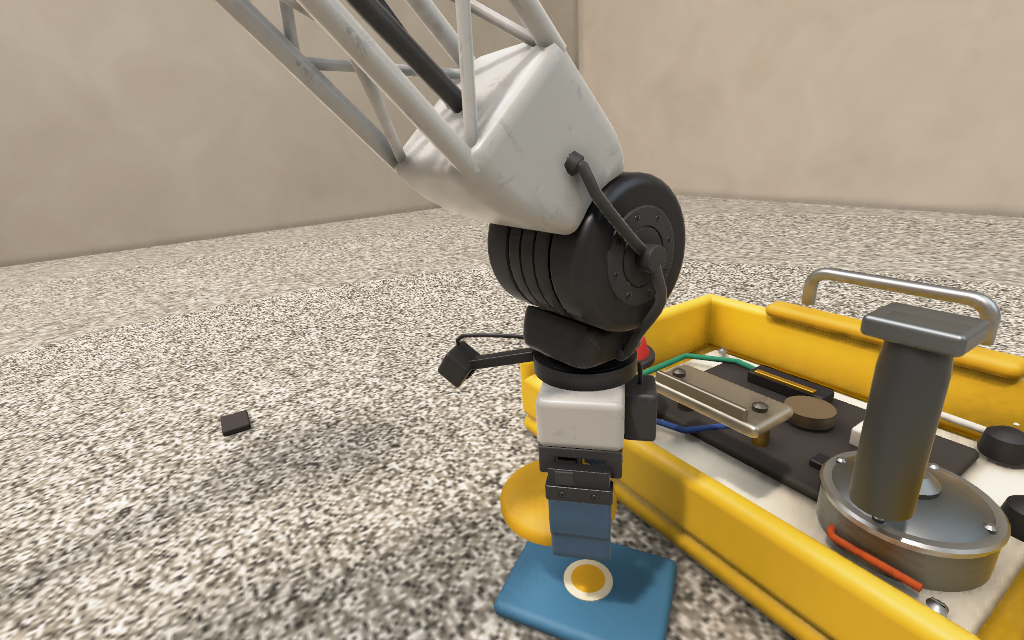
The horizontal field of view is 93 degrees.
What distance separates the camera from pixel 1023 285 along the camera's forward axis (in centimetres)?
103.4

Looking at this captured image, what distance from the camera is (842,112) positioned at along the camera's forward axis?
2048mm

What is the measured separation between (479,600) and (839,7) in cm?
255.5

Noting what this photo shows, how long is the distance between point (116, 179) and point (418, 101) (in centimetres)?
266.7

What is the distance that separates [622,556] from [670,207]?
0.30m

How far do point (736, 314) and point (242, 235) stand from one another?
244.3 cm

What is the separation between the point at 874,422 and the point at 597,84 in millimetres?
3296

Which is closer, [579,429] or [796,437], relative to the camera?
[579,429]

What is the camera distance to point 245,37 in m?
2.27

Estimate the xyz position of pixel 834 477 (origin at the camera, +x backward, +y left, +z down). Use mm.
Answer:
(-399, -264, 129)

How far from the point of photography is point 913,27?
5.888 ft

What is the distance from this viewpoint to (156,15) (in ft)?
6.84

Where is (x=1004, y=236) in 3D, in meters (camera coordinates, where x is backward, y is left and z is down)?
(-1.440, -1.457, -0.247)

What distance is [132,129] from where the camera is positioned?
2.14 metres

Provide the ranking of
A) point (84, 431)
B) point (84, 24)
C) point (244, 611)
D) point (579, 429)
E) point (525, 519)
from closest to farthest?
point (579, 429) → point (525, 519) → point (244, 611) → point (84, 431) → point (84, 24)

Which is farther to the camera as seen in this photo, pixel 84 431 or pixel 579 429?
pixel 84 431

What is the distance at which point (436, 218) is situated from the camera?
2575 millimetres

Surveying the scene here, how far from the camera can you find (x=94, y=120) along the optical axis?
6.780 feet

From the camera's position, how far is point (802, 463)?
0.46 m

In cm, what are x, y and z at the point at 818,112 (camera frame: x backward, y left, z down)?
(-212.5, -133.7, -90.5)

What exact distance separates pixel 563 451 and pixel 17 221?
2.74m

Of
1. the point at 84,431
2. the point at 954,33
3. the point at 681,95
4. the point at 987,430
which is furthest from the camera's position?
the point at 681,95

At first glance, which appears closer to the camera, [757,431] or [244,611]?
[757,431]
